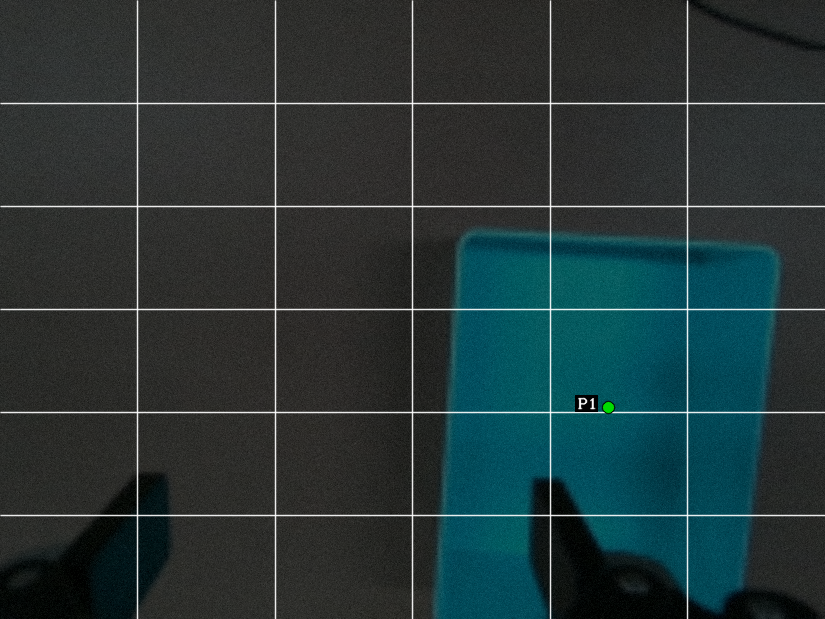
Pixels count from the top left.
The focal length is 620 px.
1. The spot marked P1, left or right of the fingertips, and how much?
20.5 cm to the right
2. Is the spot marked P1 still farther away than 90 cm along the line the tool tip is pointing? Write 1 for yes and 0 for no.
0
